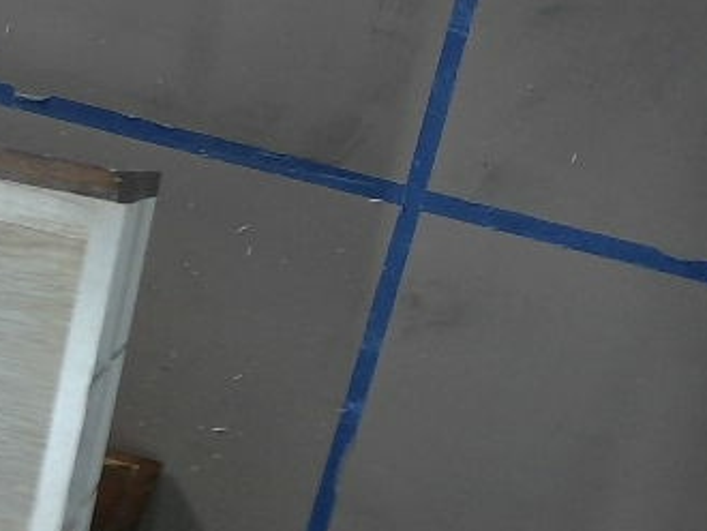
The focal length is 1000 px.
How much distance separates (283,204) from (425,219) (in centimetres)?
6.6

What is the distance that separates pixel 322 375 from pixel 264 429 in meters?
0.04

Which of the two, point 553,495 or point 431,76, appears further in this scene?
point 553,495

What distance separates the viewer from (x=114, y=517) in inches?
16.65

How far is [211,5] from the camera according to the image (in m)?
0.44

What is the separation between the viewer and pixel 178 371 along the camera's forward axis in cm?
47.2

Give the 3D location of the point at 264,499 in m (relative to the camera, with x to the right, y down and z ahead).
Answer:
(-0.043, 0.114, 0.485)

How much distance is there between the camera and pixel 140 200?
1.006 feet

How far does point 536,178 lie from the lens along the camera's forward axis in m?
0.46

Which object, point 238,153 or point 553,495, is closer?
point 238,153

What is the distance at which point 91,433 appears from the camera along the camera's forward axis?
31.6 centimetres

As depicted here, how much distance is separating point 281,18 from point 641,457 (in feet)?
0.88

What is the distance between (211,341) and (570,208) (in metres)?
0.18

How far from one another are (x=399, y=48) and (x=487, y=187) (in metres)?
0.07

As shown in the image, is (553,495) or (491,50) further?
(553,495)

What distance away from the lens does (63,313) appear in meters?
0.34

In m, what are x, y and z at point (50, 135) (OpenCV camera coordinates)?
(-0.140, -0.060, 0.451)

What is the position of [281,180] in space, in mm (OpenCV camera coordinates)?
(-33, -39, 458)

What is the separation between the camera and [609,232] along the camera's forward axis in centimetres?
46.7

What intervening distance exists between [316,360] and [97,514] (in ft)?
0.40

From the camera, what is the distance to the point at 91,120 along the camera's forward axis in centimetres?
45.0
